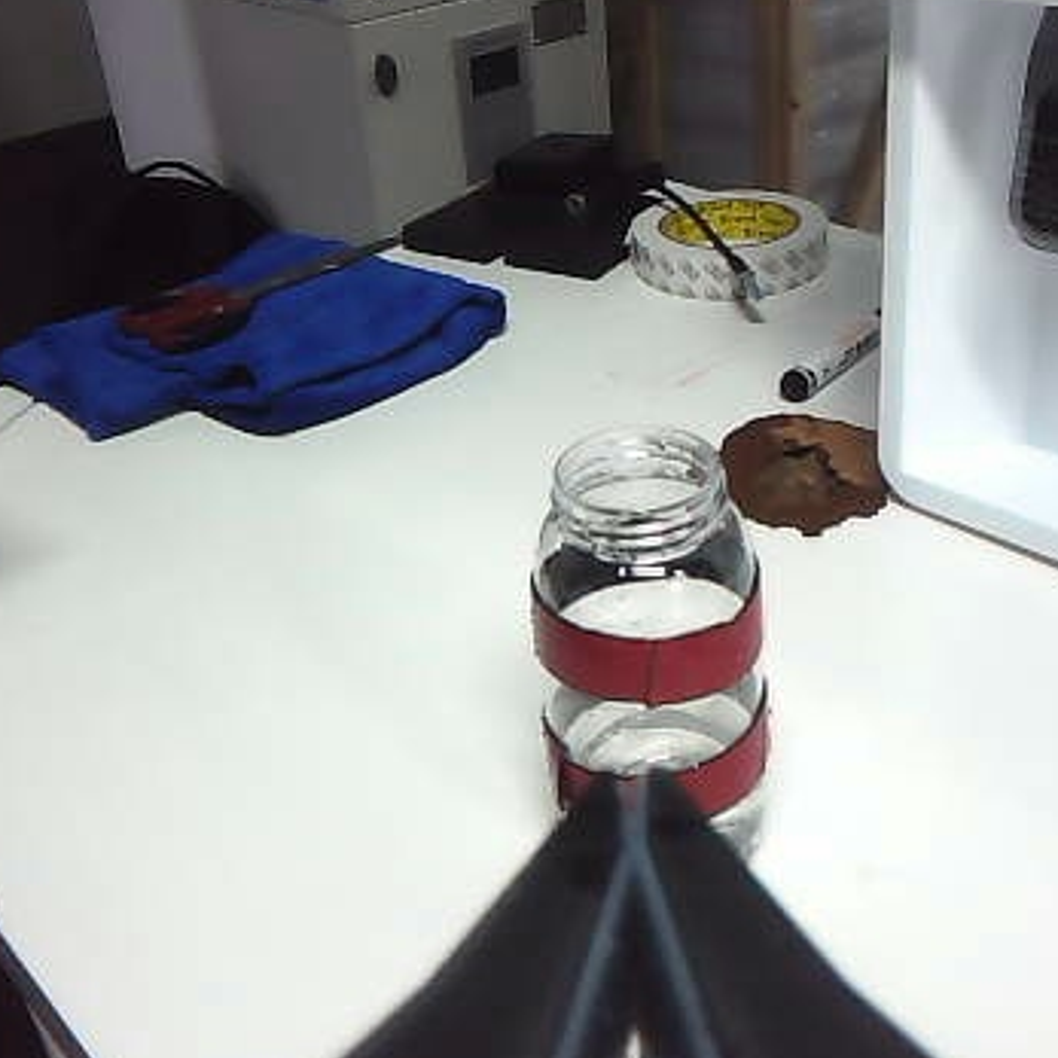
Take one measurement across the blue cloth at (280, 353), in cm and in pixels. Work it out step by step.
Real span ~ 24.3 cm
Opposite edges: (45, 400), (503, 310)
Span in pixels = sqrt((503 - 45)**2 + (400 - 310)**2) = 467 px
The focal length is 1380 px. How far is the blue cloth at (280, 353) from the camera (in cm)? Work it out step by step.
Depth = focal length * real span / span in pixels = 1380 * 24.3 / 467 = 71.8 cm
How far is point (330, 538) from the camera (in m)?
0.592
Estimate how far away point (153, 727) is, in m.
0.492
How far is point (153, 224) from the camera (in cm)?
227.1
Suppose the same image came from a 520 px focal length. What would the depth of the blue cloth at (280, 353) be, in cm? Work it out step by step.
Depth = focal length * real span / span in pixels = 520 * 24.3 / 467 = 27.1 cm
